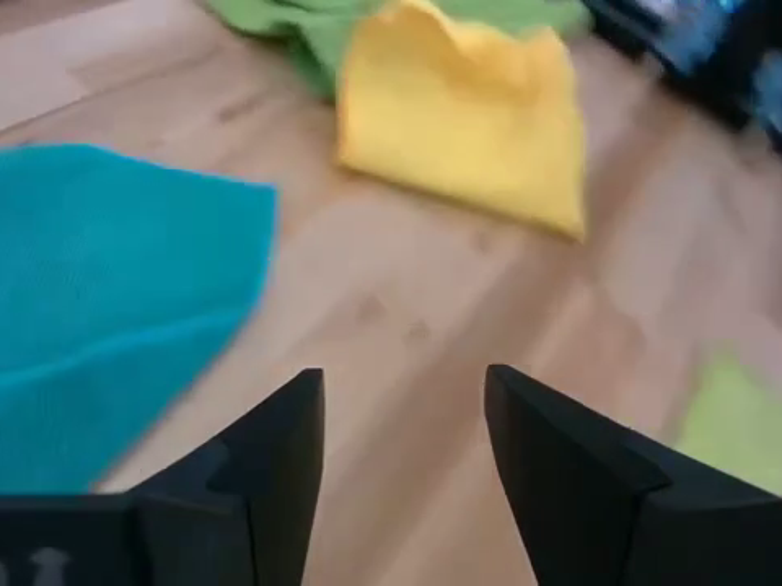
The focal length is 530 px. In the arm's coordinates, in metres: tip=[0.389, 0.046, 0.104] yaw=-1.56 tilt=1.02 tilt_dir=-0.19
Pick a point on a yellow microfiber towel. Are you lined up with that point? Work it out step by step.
Yellow microfiber towel: pixel (458, 113)
Where the gripper would land, going straight down: (292, 516)
Gap right in the picture ≈ 0.079 m
Gap up in the picture ≈ 0.233 m
Picture right, in the arm's axes = (cos(yaw), sin(yaw)) = (cos(-1.56), sin(-1.56)) = (0.011, -1.000)
Picture up, in the arm's axes = (-sin(yaw), cos(yaw)) = (1.000, 0.011)
Move = gap right * picture right + gap up * picture up = 0.079 * (0.011, -1.000) + 0.233 * (1.000, 0.011) = (0.234, -0.076) m
Target = tip + move = (0.389, 0.046) + (0.234, -0.076) = (0.623, -0.030) m
Distance to move = sqrt(0.234^2 + (-0.076)^2) = 0.246 m
Lined up (within 0.02 m)? 0.246 >= 0.02, so no
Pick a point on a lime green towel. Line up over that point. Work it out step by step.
Lime green towel: pixel (748, 433)
Where the gripper would land, going straight down: (292, 516)
Gap right in the picture ≈ 0.238 m
Gap up in the picture ≈ 0.057 m
Picture right, in the arm's axes = (cos(yaw), sin(yaw)) = (cos(-1.56), sin(-1.56)) = (0.011, -1.000)
Picture up, in the arm's axes = (-sin(yaw), cos(yaw)) = (1.000, 0.011)
Move = gap right * picture right + gap up * picture up = 0.238 * (0.011, -1.000) + 0.057 * (1.000, 0.011) = (0.060, -0.237) m
Target = tip + move = (0.389, 0.046) + (0.060, -0.237) = (0.449, -0.191) m
Distance to move = sqrt(0.060^2 + (-0.237)^2) = 0.244 m
Already lined up (within 0.02 m)? 0.244 >= 0.02, so no
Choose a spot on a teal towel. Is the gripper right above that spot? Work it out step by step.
Teal towel: pixel (46, 269)
Where the gripper would land, going straight down: (292, 516)
Gap right in the picture ≈ -0.110 m
Gap up in the picture ≈ 0.087 m
Picture right, in the arm's axes = (cos(yaw), sin(yaw)) = (cos(-1.56), sin(-1.56)) = (0.011, -1.000)
Picture up, in the arm's axes = (-sin(yaw), cos(yaw)) = (1.000, 0.011)
Move = gap right * picture right + gap up * picture up = -0.110 * (0.011, -1.000) + 0.087 * (1.000, 0.011) = (0.086, 0.111) m
Target = tip + move = (0.389, 0.046) + (0.086, 0.111) = (0.475, 0.157) m
Distance to move = sqrt(0.086^2 + 0.111^2) = 0.140 m
Lined up (within 0.02 m)? 0.140 >= 0.02, so no
